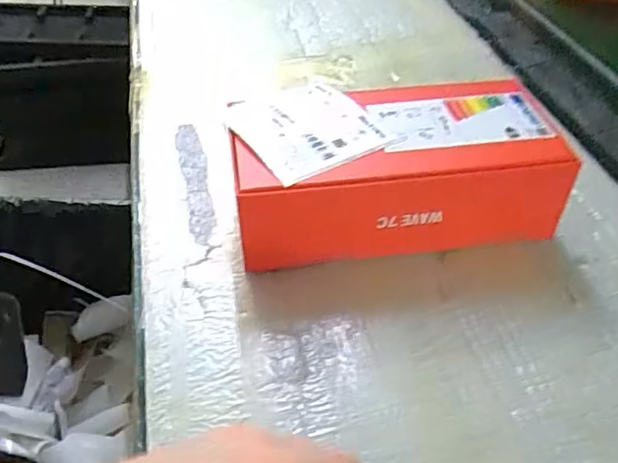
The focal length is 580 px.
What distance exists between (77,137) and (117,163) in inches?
4.88

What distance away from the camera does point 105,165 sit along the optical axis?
1568 millimetres

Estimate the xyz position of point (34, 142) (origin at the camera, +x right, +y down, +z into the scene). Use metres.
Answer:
(-0.703, -0.228, 1.498)

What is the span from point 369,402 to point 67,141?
1.42 m

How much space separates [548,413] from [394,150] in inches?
5.79

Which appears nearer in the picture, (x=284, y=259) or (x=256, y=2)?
(x=284, y=259)

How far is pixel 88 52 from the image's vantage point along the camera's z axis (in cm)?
128.3

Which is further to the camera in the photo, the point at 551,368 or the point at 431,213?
the point at 431,213

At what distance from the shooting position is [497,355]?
0.28m

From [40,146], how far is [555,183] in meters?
1.46

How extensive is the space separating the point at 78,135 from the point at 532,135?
1.36 meters

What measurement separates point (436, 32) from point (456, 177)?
0.913ft

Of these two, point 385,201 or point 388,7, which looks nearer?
point 385,201

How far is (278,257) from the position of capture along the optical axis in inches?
12.44

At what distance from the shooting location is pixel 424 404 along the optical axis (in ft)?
0.87

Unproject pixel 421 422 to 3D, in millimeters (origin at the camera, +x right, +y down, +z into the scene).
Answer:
(49, 84, 258)

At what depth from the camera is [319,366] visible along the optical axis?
0.28 metres

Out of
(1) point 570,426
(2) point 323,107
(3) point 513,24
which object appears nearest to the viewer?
(1) point 570,426

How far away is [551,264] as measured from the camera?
1.076ft

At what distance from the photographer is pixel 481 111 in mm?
337

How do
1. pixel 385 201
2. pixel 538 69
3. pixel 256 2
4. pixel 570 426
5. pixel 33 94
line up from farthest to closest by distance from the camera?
pixel 33 94, pixel 256 2, pixel 538 69, pixel 385 201, pixel 570 426

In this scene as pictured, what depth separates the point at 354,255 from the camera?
32.5cm

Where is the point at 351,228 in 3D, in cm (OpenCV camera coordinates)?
(2.3, -0.1, 31.1)
